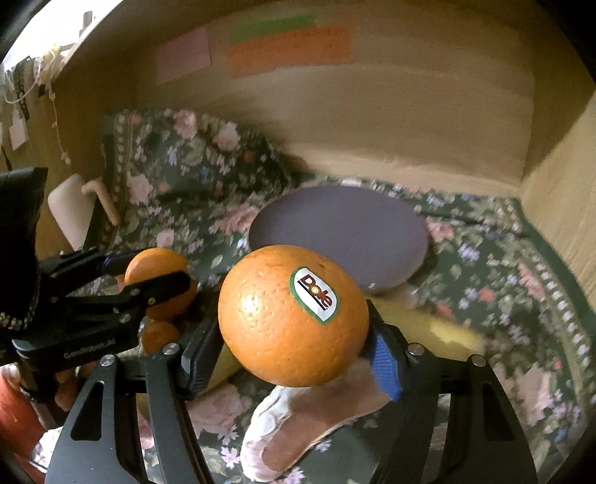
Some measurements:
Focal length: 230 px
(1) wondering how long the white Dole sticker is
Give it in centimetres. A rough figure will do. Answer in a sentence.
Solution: End to end, the white Dole sticker spans about 2 centimetres.
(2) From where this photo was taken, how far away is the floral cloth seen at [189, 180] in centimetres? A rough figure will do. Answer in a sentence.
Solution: The floral cloth seen at [189, 180] is at a depth of 32 centimetres.
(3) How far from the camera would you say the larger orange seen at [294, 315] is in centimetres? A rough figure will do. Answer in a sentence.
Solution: The camera sees the larger orange seen at [294, 315] at a depth of 8 centimetres.
